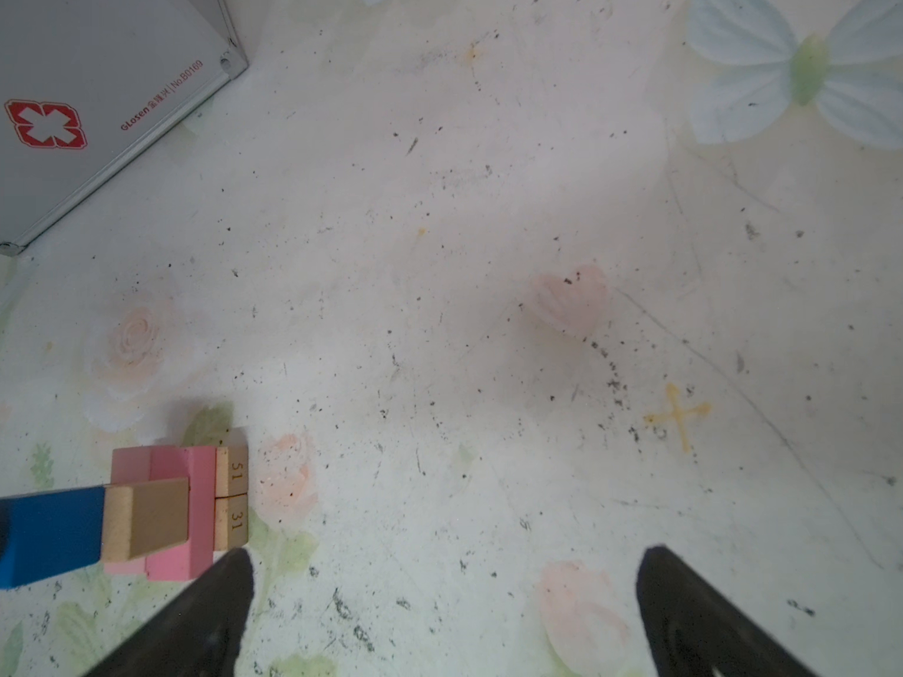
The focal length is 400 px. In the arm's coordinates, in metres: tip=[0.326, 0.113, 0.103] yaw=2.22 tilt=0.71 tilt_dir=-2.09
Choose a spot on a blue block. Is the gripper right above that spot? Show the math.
Blue block: at (46, 528)
Spot straight below the gripper: (507, 498)
Error right in the image ~ -0.169 m
Error up in the image ~ -0.005 m
Image right, in the arm's axes = (cos(yaw), sin(yaw)) = (cos(2.22), sin(2.22)) = (-0.605, 0.797)
Image up, in the arm's axes = (-sin(yaw), cos(yaw)) = (-0.797, -0.605)
Move = error right * image right + error up * image up = -0.169 * (-0.605, 0.797) + (-0.005) * (-0.797, -0.605) = (0.106, -0.132) m
Goal = tip + move = (0.326, 0.113) + (0.106, -0.132) = (0.432, -0.019) m
Length of the move = sqrt(0.106**2 + (-0.132)**2) = 0.169 m
Lined up (within 0.02 m)? 0.169 >= 0.02, so no
